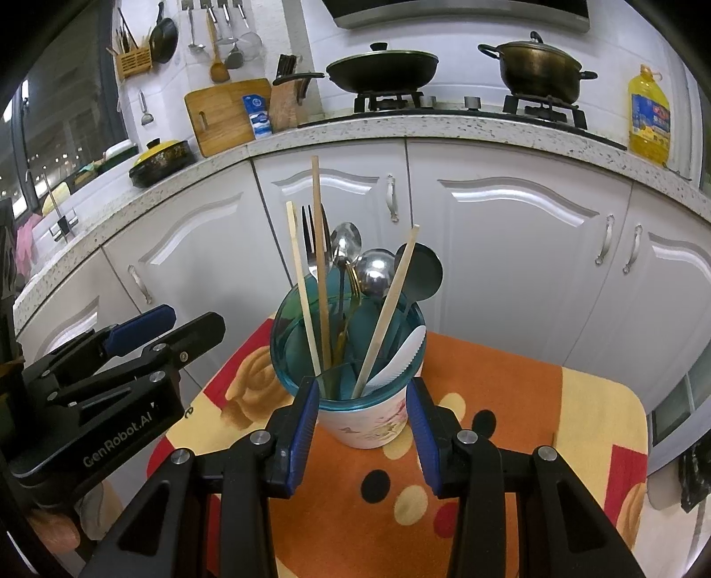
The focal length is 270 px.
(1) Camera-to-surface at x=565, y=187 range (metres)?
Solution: 0.335 m.
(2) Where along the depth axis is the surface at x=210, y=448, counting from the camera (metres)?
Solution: 0.269 m.
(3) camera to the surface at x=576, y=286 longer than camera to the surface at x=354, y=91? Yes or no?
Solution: No.
